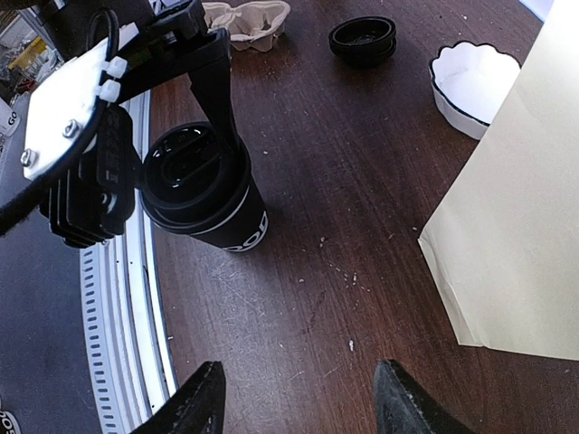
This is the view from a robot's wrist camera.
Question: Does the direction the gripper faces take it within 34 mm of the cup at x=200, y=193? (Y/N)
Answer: N.

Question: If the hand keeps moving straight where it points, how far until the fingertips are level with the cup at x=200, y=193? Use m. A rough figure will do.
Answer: Approximately 0.12 m.

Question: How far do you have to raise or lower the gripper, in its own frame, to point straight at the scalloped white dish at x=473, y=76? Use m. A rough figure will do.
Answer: 0.12 m up.

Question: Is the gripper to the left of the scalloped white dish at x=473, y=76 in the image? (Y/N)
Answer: Y.

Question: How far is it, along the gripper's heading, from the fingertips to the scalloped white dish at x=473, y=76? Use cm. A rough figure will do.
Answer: Approximately 30 cm.

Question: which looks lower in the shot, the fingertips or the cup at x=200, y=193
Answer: The fingertips.

